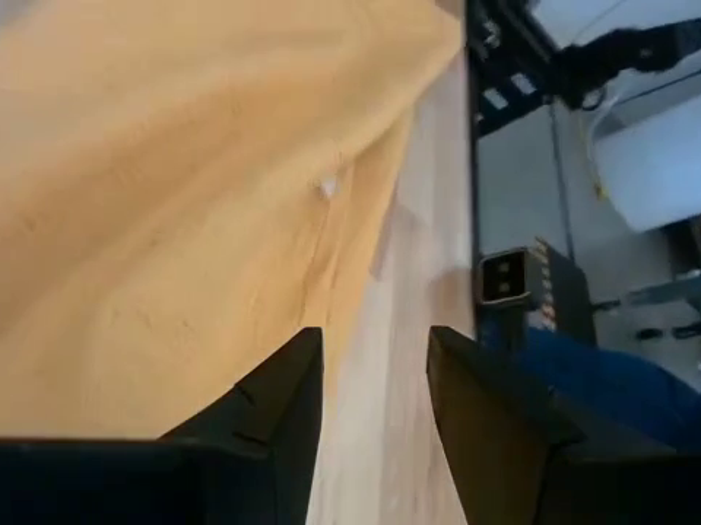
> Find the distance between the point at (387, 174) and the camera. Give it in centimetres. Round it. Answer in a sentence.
The point at (387, 174) is at a depth of 38 cm.
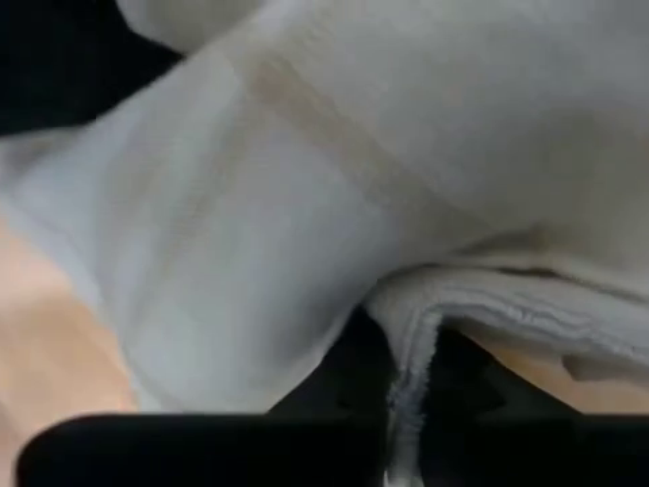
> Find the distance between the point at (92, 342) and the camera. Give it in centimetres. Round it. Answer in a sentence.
The point at (92, 342) is at a depth of 25 cm.
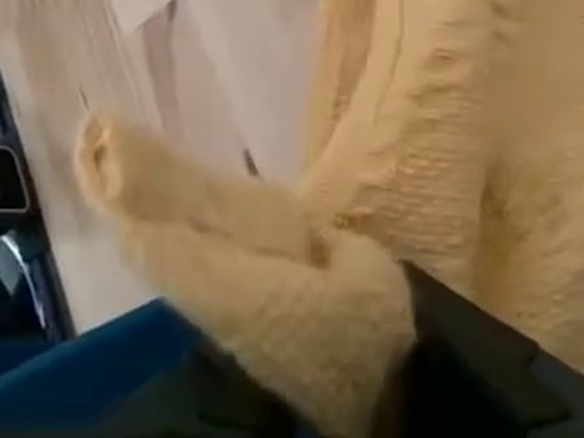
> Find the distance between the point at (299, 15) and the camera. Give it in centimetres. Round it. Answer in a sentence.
The point at (299, 15) is at a depth of 30 cm.
